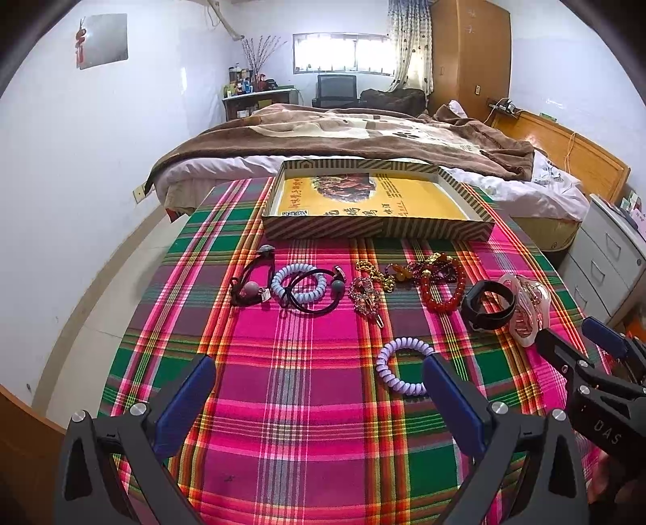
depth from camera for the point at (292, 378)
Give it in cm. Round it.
Around 18cm.
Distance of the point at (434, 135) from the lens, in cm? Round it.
I'd estimate 114cm.
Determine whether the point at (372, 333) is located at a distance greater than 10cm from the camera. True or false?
True.
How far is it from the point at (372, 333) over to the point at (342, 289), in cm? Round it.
Around 5cm.
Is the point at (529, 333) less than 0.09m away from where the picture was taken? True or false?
False.
